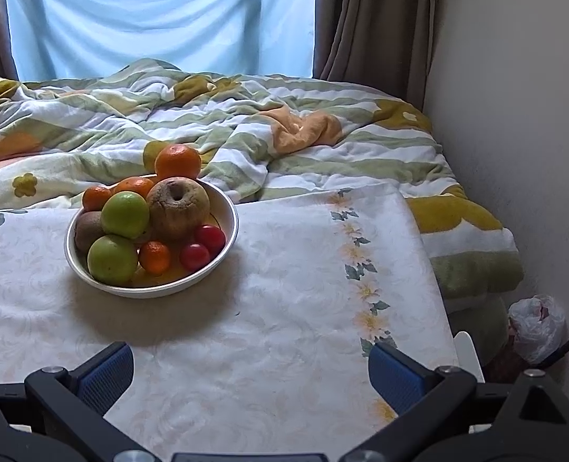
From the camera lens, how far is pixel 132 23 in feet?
4.45

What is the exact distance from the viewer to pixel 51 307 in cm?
35.5

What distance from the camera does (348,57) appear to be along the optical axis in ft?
4.56

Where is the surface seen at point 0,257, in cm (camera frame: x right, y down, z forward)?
(-35.4, 2.9, 40.0)

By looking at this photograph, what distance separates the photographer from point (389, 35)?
4.352 ft

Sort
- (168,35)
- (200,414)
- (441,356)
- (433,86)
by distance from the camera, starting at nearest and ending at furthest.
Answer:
(200,414) < (441,356) < (433,86) < (168,35)

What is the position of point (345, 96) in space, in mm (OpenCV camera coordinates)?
(204, -440, 1231)

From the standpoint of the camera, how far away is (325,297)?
0.40 meters

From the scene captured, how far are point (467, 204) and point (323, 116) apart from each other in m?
0.49

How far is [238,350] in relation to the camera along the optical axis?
0.35 metres

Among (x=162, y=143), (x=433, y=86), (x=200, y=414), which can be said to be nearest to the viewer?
(x=200, y=414)

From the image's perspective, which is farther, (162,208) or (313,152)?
(313,152)

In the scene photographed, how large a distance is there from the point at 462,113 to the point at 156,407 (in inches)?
46.96

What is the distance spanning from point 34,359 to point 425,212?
0.64 metres

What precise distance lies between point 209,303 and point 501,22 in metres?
1.03

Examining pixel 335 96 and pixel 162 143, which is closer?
pixel 162 143

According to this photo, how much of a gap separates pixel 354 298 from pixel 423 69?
4.061 feet

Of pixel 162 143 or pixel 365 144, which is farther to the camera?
pixel 365 144

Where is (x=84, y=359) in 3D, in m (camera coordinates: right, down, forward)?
(-0.185, 0.119, 0.318)

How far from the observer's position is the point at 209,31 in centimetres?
142.8

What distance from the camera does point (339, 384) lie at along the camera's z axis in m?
0.33

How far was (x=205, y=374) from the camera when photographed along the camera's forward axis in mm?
324

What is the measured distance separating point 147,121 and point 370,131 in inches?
25.21
